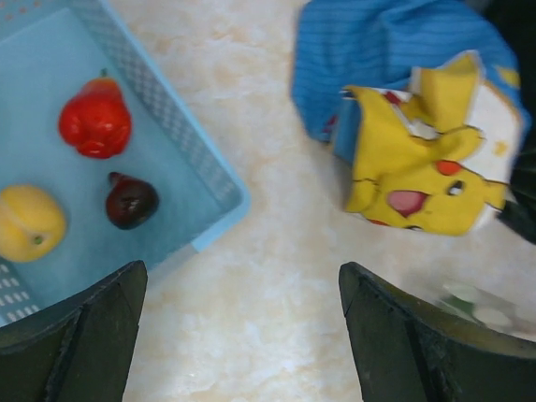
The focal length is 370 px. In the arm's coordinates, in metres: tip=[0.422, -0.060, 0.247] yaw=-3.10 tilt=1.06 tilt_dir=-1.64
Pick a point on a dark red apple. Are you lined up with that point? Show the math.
Dark red apple: at (134, 200)
Where the gripper would land if lowered straight down: (203, 284)
Gap right in the image ≈ -0.066 m
Gap up in the image ≈ 0.072 m
Image right, in the arm's axes = (cos(yaw), sin(yaw)) = (cos(-3.10), sin(-3.10)) = (-0.999, -0.042)
Image up, in the arm's axes = (-sin(yaw), cos(yaw)) = (0.042, -0.999)
Move = gap right × image right + gap up × image up = -0.066 × (-0.999, -0.042) + 0.072 × (0.042, -0.999) = (0.069, -0.069) m
Goal = tip + move = (0.422, -0.060) + (0.069, -0.069) = (0.491, -0.129) m
Distance to move = √(0.069² + (-0.069)²) = 0.098 m
Lined up (within 0.02 m)? 0.098 ≥ 0.02, so no
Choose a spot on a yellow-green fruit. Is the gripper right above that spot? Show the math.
Yellow-green fruit: at (21, 222)
Where the gripper would land if lowered straight down: (203, 284)
Gap right in the image ≈ -0.151 m
Gap up in the image ≈ 0.047 m
Image right, in the arm's axes = (cos(yaw), sin(yaw)) = (cos(-3.10), sin(-3.10)) = (-0.999, -0.042)
Image up, in the arm's axes = (-sin(yaw), cos(yaw)) = (0.042, -0.999)
Move = gap right × image right + gap up × image up = -0.151 × (-0.999, -0.042) + 0.047 × (0.042, -0.999) = (0.153, -0.041) m
Goal = tip + move = (0.422, -0.060) + (0.153, -0.041) = (0.575, -0.101) m
Distance to move = √(0.153² + (-0.041)²) = 0.158 m
Lined up (within 0.02 m)? 0.158 ≥ 0.02, so no
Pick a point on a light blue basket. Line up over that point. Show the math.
Light blue basket: at (32, 50)
Where the gripper would land if lowered straight down: (203, 284)
Gap right in the image ≈ -0.177 m
Gap up in the image ≈ 0.229 m
Image right, in the arm's axes = (cos(yaw), sin(yaw)) = (cos(-3.10), sin(-3.10)) = (-0.999, -0.042)
Image up, in the arm's axes = (-sin(yaw), cos(yaw)) = (0.042, -0.999)
Move = gap right × image right + gap up × image up = -0.177 × (-0.999, -0.042) + 0.229 × (0.042, -0.999) = (0.186, -0.221) m
Goal = tip + move = (0.422, -0.060) + (0.186, -0.221) = (0.608, -0.281) m
Distance to move = √(0.186² + (-0.221)²) = 0.289 m
Lined up already (within 0.02 m)? 0.289 ≥ 0.02, so no
